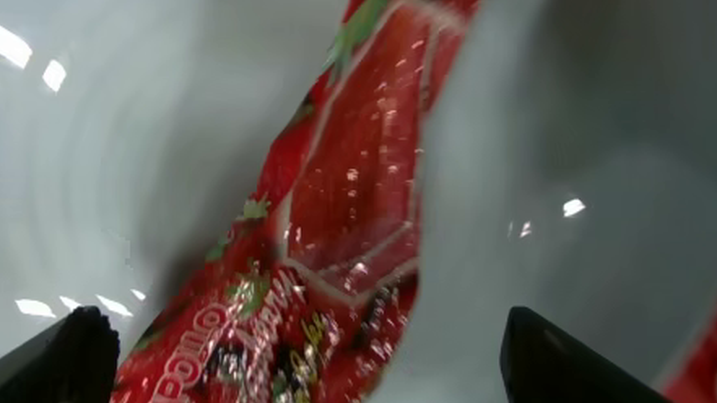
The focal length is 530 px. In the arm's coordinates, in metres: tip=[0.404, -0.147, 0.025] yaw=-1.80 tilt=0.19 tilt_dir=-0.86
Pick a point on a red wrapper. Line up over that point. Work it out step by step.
Red wrapper: at (260, 356)
Going straight down, the gripper lands at: (304, 327)
Offset right in the picture ≈ -0.008 m
Offset up in the picture ≈ -0.006 m
Picture right, in the arm's axes = (cos(yaw), sin(yaw)) = (cos(-1.80), sin(-1.80)) = (-0.227, -0.974)
Picture up, in the arm's axes = (-sin(yaw), cos(yaw)) = (0.974, -0.227)
Move = offset right * picture right + offset up * picture up = -0.008 * (-0.227, -0.974) + (-0.006) * (0.974, -0.227) = (-0.004, 0.009) m
Goal = tip + move = (0.404, -0.147) + (-0.004, 0.009) = (0.400, -0.138) m
Length of the move = sqrt((-0.004)^2 + 0.009^2) = 0.010 m
Lined up to begin with (within 0.02 m)? 0.010 < 0.02, so yes
